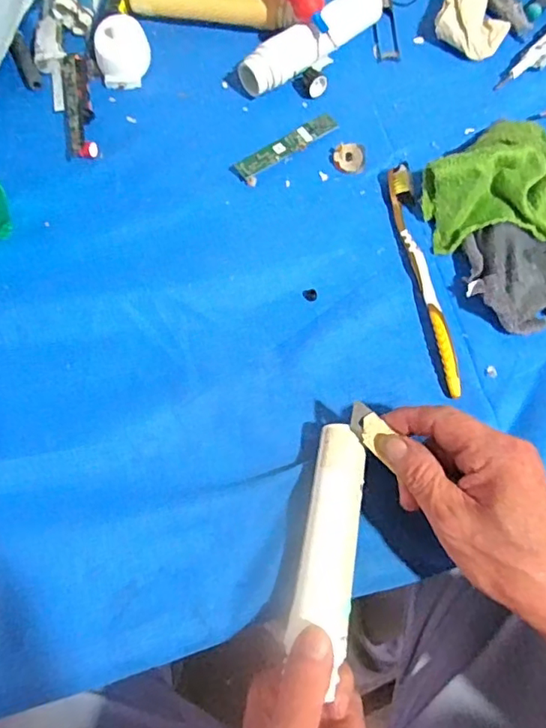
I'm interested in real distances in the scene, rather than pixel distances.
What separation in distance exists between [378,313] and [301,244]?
0.262 ft

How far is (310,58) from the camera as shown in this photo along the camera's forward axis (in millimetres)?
454

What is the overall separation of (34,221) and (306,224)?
212mm

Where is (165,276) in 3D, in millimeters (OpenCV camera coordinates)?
(-80, -65, 398)

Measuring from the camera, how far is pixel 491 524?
0.275 m

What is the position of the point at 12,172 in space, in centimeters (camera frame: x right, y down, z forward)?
(-21.0, -15.4, 43.4)

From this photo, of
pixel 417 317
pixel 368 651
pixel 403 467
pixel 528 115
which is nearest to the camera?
pixel 403 467

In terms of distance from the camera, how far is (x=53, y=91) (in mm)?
462

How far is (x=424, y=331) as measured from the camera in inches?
15.20

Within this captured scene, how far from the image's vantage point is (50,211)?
16.72 inches

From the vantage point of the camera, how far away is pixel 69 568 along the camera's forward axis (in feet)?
1.085

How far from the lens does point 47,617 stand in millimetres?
322

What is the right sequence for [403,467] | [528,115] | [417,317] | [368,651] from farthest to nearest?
[368,651] > [528,115] > [417,317] > [403,467]

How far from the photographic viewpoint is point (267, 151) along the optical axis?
1.419 feet

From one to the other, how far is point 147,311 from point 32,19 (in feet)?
0.965

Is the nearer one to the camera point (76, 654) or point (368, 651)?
point (76, 654)

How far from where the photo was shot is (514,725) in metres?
0.382

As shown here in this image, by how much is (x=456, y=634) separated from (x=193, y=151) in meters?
0.446

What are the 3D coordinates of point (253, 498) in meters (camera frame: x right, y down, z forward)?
(-0.012, 0.086, 0.345)

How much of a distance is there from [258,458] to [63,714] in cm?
26.6

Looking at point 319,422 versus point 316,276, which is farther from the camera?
point 316,276

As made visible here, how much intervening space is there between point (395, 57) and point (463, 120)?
0.090 m
